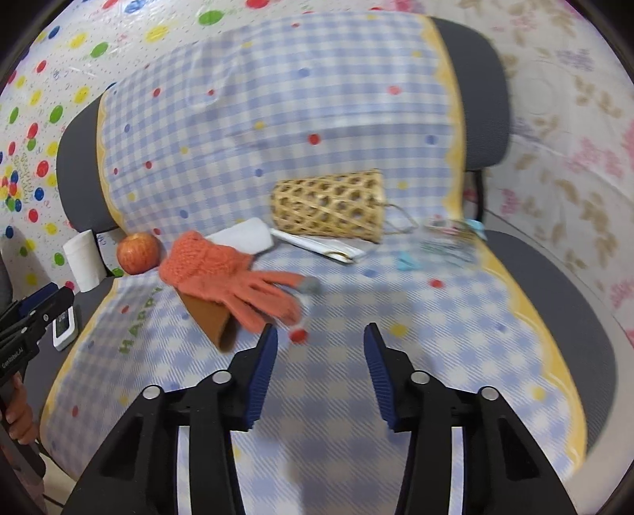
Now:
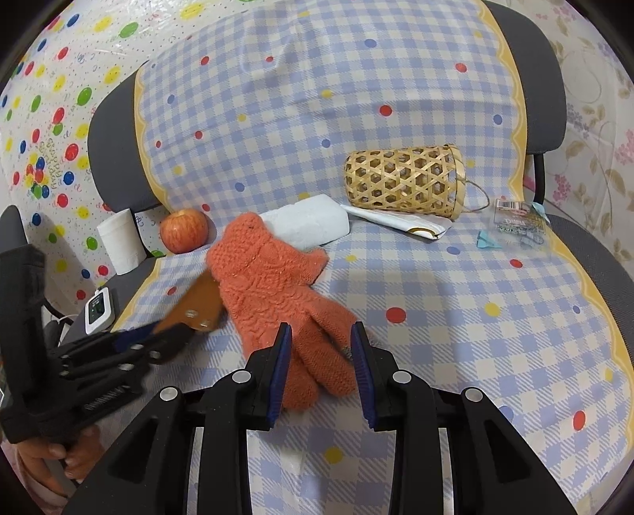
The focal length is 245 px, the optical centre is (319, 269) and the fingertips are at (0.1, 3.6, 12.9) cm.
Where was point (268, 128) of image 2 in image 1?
[207, 160]
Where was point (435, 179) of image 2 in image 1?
[354, 205]
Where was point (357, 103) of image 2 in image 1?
[287, 133]
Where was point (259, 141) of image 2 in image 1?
[199, 172]
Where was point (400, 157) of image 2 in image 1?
[322, 185]
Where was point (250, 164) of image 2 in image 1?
[192, 193]
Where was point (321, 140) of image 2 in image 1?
[254, 170]
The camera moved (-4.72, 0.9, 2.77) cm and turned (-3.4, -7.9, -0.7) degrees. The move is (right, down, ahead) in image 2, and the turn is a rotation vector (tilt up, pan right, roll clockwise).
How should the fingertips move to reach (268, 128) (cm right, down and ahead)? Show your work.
In image 1: (207, 160)
Lens distortion: too large to triangulate
Depth ≈ 26.8 cm
Right of the camera ≈ -6.4 cm
Down from the camera ≈ -17.9 cm
Offset = (right, down, depth) − fingertips = (-6.4, -17.9, 26.8) − (0.1, 3.6, 12.9) = (-6.5, -21.5, 13.9) cm
If I closed now, would that point be between the fingertips? no
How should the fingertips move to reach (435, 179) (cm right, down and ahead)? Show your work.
In image 1: (354, 205)
Lens distortion: too large to triangulate
Depth ≈ 22.4 cm
Right of the camera ≈ 12.2 cm
Down from the camera ≈ -9.5 cm
Offset = (right, down, depth) − fingertips = (12.2, -9.5, 22.4) − (0.1, 3.6, 12.9) = (12.1, -13.1, 9.5) cm
If I closed now, would that point be between the fingertips? no
